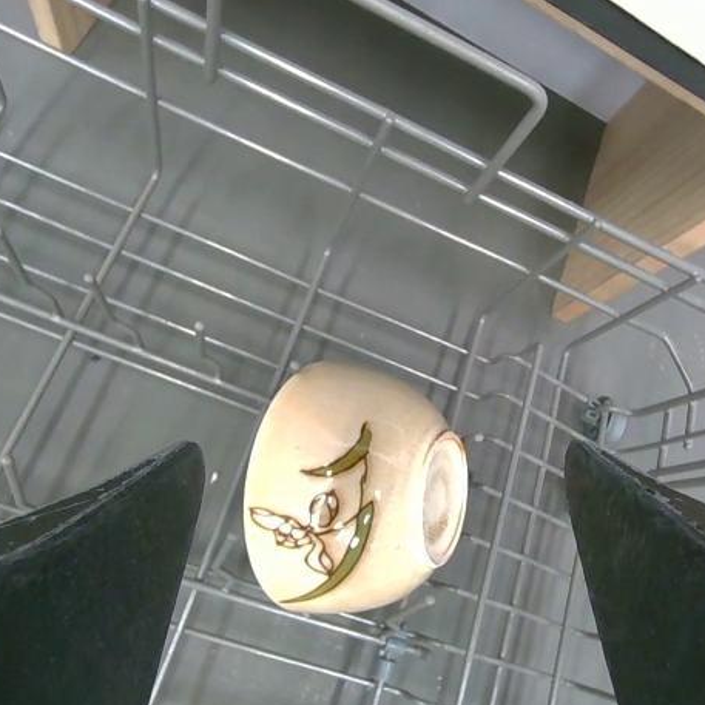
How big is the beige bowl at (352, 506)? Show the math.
Physical size ≈ 10.3 cm
Edge pixels: (333, 612), (378, 372)
Apparent size = √((378 − 333)² + (612 − 372)²) = 244 px
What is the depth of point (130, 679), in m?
0.11
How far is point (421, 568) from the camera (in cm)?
25.1
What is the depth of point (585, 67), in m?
0.48
